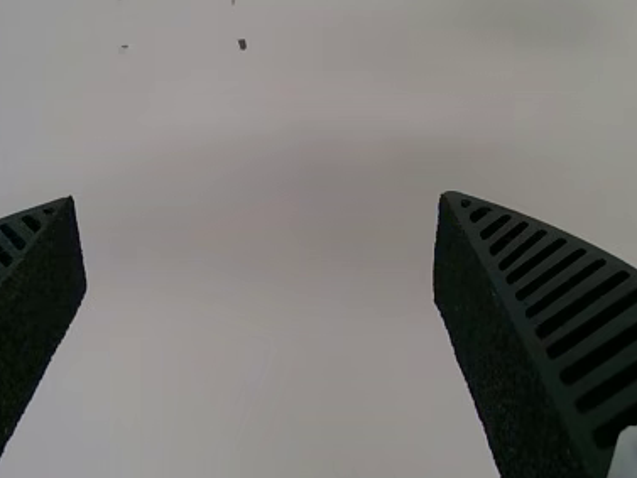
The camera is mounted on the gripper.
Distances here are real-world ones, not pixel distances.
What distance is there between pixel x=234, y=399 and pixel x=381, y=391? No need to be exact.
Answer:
2 inches.
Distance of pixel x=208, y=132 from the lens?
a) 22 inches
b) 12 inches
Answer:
b)
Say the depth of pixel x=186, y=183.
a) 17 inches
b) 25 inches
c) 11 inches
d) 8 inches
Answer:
c)
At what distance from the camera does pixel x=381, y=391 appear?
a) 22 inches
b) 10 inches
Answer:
b)
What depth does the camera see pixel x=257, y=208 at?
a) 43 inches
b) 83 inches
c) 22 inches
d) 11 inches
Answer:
d)
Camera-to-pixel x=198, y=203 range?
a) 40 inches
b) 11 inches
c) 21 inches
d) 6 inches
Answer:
b)
